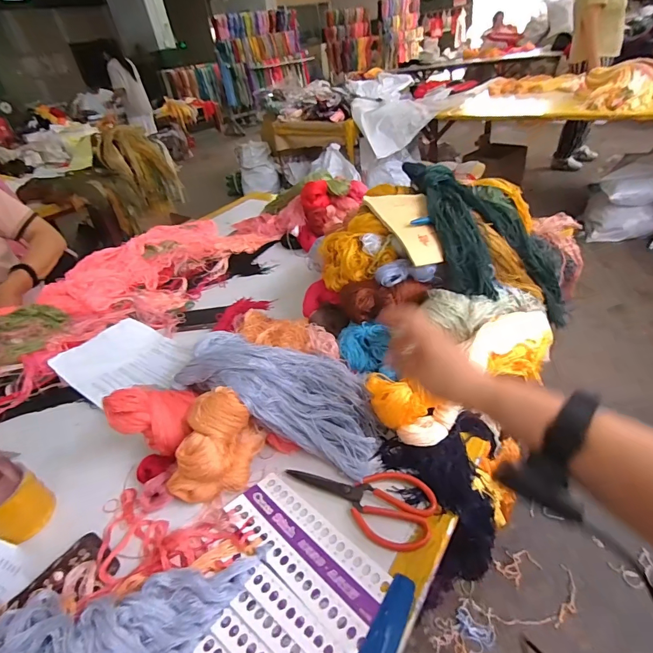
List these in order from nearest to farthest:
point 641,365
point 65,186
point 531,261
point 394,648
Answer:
point 394,648, point 531,261, point 641,365, point 65,186

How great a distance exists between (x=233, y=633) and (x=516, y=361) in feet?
1.732

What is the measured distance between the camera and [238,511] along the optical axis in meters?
0.522

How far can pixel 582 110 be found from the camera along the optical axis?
2097mm

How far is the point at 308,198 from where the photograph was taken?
1093mm

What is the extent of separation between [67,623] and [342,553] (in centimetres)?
29.6

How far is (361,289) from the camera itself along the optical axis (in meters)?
0.685

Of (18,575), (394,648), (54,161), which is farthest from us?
(54,161)

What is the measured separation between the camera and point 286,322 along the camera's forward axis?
74.6cm

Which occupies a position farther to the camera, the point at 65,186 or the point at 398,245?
the point at 65,186

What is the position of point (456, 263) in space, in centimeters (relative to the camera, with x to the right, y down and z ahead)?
(21.4, -10.4, 64.8)

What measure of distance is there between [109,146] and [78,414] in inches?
70.87

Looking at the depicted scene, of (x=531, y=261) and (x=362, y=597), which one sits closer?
(x=362, y=597)

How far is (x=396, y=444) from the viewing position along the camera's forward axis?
1.910 ft

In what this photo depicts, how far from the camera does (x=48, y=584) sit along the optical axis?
466mm

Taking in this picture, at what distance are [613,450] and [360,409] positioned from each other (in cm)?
32.2

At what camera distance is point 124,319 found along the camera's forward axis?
2.876ft

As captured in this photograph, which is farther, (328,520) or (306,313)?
(306,313)

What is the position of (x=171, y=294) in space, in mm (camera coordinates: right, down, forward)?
(-387, -80, 981)

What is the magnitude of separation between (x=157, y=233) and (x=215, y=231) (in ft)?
0.806

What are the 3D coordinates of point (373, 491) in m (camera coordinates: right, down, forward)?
(0.063, 0.219, 0.522)

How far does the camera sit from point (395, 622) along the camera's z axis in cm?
40.3

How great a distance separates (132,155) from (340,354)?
6.350 feet
